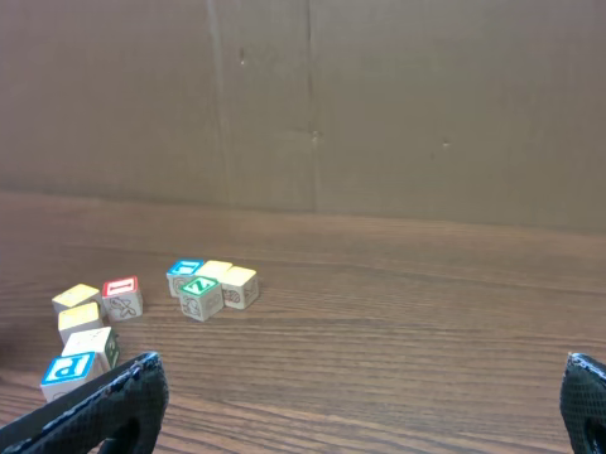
The fingertips would come level with the small wooden block seen at x=240, y=279 after a forward move of 11.2in.
The lateral correction needed for the small wooden block seen at x=240, y=279 is to the left.
Straight-line range from the fingertips to the yellow block seen at x=82, y=314: 14.6in.
The along-axis distance from the fingertips to the pale block seen at x=121, y=289 works out to 10.4in.
